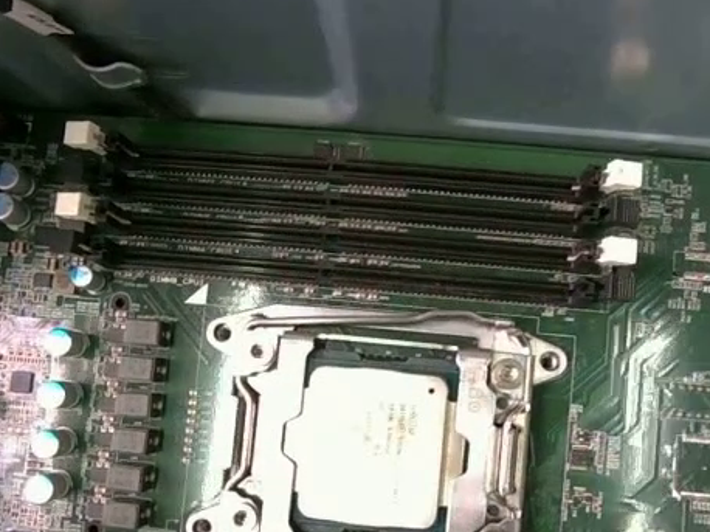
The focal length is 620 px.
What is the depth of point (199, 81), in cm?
17.1
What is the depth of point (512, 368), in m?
0.17
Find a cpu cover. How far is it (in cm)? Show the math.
Position in the image: (489, 424)
Edge pixels: (232, 436), (528, 456)
Size in the image = √((528 - 232)² + (456 - 436)²) = 297 px
Real size ≈ 8.2 cm
Depth = focal length · real size / size in the image = 620 · 8.2 / 297 = 17.1 cm
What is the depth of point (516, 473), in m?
0.17
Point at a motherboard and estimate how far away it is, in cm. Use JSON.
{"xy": [698, 441], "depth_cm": 17.2}
